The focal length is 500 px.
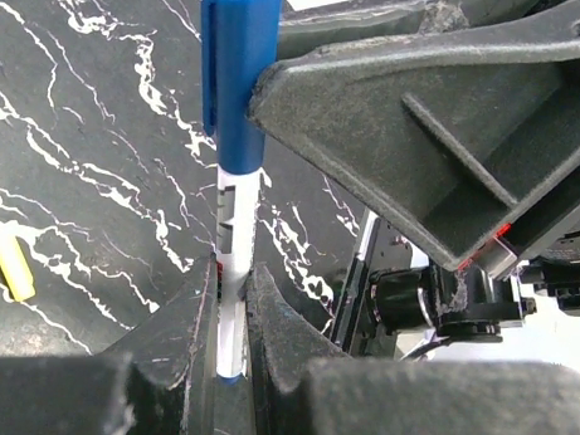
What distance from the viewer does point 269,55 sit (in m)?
0.097

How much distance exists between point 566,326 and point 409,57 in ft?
3.422

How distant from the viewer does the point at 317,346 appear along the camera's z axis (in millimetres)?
86

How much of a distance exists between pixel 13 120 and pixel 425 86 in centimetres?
26.9

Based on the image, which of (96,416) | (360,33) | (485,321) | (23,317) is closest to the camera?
(96,416)

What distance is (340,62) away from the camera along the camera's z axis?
97mm

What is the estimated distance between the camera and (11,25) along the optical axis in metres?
0.301

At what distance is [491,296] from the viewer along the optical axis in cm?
43.0

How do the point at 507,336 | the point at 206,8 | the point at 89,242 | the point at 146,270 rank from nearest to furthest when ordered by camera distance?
1. the point at 206,8
2. the point at 89,242
3. the point at 146,270
4. the point at 507,336

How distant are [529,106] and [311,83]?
0.069m

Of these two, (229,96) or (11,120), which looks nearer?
(229,96)

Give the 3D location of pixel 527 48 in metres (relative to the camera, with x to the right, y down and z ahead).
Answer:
(0.052, -0.037, 0.113)

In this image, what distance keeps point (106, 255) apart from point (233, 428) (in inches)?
6.16

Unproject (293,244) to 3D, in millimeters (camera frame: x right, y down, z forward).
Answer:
(3, 25, 460)

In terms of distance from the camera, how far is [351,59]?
98 mm

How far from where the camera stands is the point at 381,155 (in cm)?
11.8

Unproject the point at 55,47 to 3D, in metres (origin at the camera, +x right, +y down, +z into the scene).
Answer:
(-0.160, -0.117, 0.321)

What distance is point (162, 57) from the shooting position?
15.43 inches

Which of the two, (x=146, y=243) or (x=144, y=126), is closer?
(x=146, y=243)

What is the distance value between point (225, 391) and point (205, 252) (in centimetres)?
27.3

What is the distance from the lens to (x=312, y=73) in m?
0.095

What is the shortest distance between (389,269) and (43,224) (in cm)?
36.9

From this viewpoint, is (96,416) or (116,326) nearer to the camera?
(96,416)
